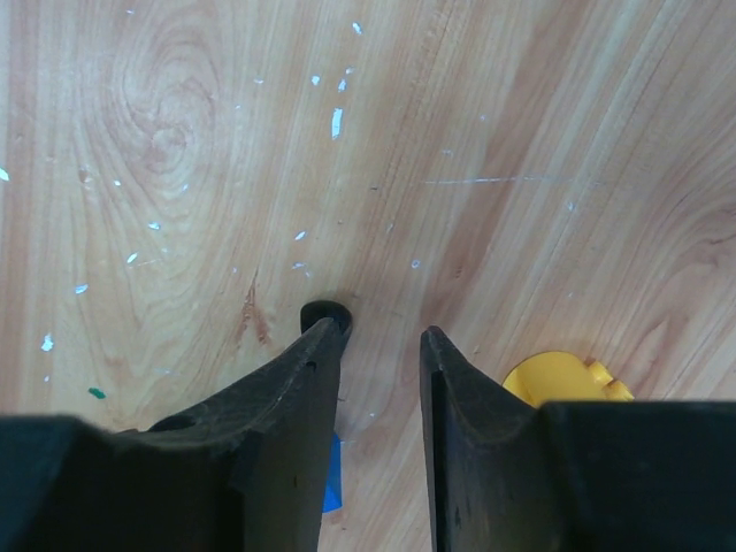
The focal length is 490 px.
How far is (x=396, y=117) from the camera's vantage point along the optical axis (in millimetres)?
148

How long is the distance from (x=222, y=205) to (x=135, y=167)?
1.05 inches

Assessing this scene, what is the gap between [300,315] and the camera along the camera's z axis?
175 mm

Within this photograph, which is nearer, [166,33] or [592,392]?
[166,33]

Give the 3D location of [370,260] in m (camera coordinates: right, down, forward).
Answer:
(0.001, -0.005, 0.169)

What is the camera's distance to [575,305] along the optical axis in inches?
7.24

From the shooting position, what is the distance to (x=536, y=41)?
140mm

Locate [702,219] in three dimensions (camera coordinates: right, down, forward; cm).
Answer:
(12.1, -2.1, 17.0)

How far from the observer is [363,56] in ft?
0.459

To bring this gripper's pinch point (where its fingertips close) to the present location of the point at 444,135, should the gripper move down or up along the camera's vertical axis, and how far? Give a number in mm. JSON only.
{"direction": "up", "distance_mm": 61}

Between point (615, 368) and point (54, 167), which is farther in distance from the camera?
point (615, 368)

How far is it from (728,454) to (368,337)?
0.511ft

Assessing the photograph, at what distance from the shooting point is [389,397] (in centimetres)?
19.8

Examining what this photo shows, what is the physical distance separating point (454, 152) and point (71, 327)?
142 millimetres

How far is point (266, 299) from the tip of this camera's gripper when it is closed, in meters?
0.046

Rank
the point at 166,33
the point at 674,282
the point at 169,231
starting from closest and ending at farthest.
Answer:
the point at 166,33, the point at 169,231, the point at 674,282

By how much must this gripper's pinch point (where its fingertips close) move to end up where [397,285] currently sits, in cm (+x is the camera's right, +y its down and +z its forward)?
(0.7, -1.4, 2.5)

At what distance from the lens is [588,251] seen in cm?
17.3

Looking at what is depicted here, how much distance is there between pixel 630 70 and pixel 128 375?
0.652ft

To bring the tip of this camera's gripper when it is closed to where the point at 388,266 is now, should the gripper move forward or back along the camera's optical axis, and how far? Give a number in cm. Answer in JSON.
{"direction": "forward", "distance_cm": 2.2}

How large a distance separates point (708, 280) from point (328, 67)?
0.529 feet

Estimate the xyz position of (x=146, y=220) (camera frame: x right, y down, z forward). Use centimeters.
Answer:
(-6.9, -1.7, 15.8)

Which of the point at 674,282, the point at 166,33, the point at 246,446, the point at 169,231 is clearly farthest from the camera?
the point at 674,282

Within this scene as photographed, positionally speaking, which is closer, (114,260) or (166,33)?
(166,33)

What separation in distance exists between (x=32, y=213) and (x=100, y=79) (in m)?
0.048

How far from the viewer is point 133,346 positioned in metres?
0.179

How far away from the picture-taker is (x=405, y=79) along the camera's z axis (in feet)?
0.470
